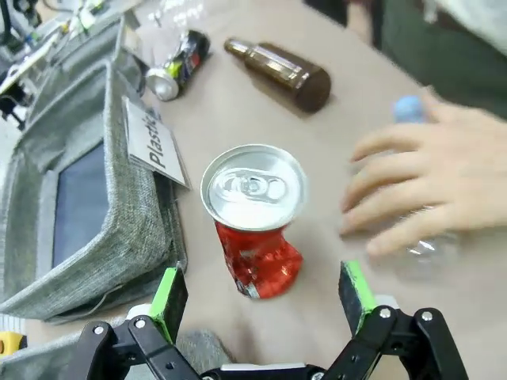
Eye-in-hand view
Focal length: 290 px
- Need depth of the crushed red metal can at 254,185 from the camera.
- 0.142 m.
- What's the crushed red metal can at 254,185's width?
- 0.045 m.
